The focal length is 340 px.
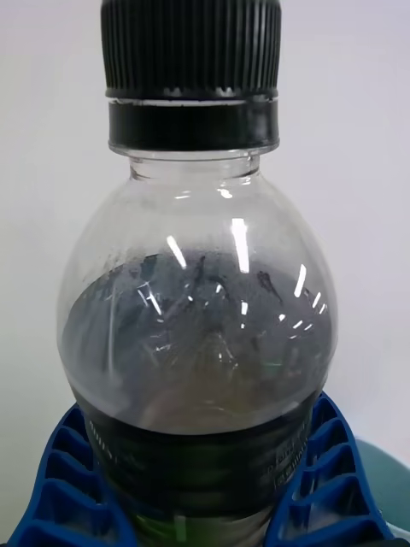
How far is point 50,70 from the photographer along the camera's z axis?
0.906 ft

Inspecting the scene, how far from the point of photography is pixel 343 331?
45.1 centimetres

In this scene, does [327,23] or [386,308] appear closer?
[327,23]

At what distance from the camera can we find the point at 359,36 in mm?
332

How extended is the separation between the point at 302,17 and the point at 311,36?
0.057 ft

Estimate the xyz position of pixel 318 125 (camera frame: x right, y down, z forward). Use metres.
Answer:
(0.117, -0.154, 0.342)

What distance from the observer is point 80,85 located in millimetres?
284

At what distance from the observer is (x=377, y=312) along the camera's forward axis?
47.5cm

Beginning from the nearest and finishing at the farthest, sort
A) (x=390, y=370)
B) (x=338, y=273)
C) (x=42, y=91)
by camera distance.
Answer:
(x=42, y=91), (x=338, y=273), (x=390, y=370)

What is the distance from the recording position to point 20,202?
0.923ft

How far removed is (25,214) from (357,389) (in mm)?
501

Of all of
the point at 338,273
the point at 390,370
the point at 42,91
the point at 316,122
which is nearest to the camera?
the point at 42,91

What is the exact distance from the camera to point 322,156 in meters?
0.35

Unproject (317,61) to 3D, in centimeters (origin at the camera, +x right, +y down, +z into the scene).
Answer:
(11.1, -20.9, 32.4)

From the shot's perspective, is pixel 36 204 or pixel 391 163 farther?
pixel 391 163

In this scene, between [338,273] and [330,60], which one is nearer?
[330,60]

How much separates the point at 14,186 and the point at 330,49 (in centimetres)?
32.2

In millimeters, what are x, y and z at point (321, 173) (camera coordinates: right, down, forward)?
(127, -109, 360)

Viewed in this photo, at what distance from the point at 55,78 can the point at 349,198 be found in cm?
32.2

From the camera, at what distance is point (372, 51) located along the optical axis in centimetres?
34.3

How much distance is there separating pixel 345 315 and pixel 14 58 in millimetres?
446

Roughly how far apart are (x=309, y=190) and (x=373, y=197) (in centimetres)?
10.5

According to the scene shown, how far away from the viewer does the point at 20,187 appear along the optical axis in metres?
0.28
